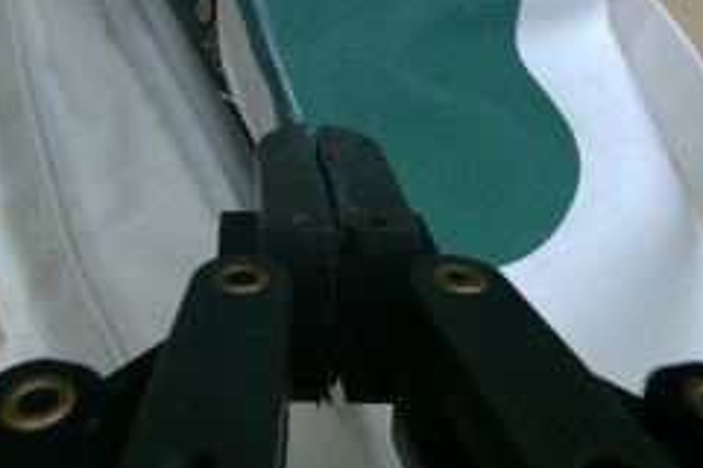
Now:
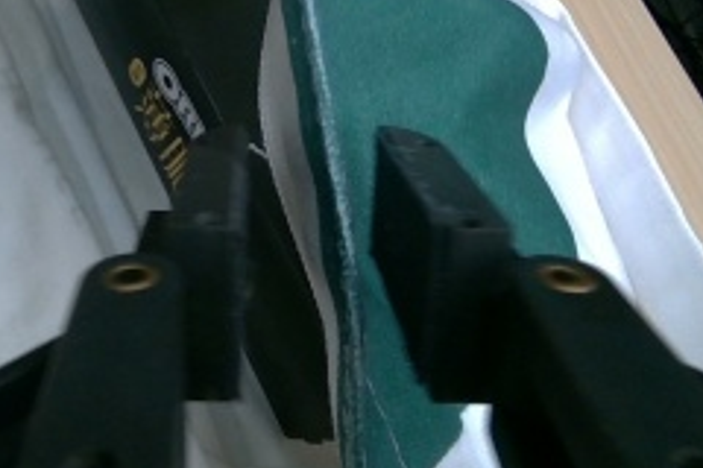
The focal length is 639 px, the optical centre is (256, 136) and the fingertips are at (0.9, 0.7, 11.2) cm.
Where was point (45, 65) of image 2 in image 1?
[126, 4]
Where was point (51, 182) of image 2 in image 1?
[138, 95]
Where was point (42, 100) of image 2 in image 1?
[126, 31]
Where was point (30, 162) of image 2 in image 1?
[120, 77]
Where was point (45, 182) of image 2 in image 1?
[133, 95]
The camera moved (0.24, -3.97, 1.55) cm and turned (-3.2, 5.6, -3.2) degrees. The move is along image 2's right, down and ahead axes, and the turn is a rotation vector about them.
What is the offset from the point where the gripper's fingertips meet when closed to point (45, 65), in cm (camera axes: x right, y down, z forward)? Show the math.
Same point in image 1: (126, 4)
Lens distortion: small
Without the rotation = (126, 4) rotated by (3.2, -5.6, 3.2) degrees = (66, -47)
Shift in y = -47 - 65 = -112 px
Pixels from centre = -47 - 136 = -183 px
Depth = (focal length * move down - pixels from centre * move ahead) / shift = (639 * (-3.97) - (-183) * 1.55) / (-112) = (-2536.83 - (-283.65)) / (-112) = -2253.18 / (-112) = 20.1 cm
Right of the camera = (x - centre x) * depth / focal length = (45 - 256) * 20.1 / 639 = -6.6 cm
Down from the camera = (y - centre y) * depth / focal length = (65 - 136) * 20.1 / 639 = -2.2 cm
Offset = (right, down, depth) - fingertips = (-6.6, -2.2, 20.1) - (0.9, 0.7, 11.2) = (-7.5, -2.9, 8.9) cm
Between the fingers? no
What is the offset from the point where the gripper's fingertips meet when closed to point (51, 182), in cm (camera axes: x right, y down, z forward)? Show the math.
Same point in image 1: (138, 95)
Lens distortion: small
Without the rotation = (138, 95) rotated by (3.2, -5.6, 3.2) degrees = (75, 49)
Shift in y = 49 - 182 = -133 px
Pixels from centre = 49 - 136 = -87 px
Depth = (focal length * move down - pixels from centre * move ahead) / shift = (639 * (-3.97) - (-87) * 1.55) / (-133) = (-2536.83 - (-134.85)) / (-133) = -2401.98 / (-133) = 18.1 cm
Right of the camera = (x - centre x) * depth / focal length = (51 - 256) * 18.1 / 639 = -5.8 cm
Down from the camera = (y - centre y) * depth / focal length = (182 - 136) * 18.1 / 639 = 1.3 cm
Offset = (right, down, depth) - fingertips = (-5.8, 1.3, 18.1) - (0.9, 0.7, 11.2) = (-6.7, 0.6, 6.9) cm
Between the fingers? no
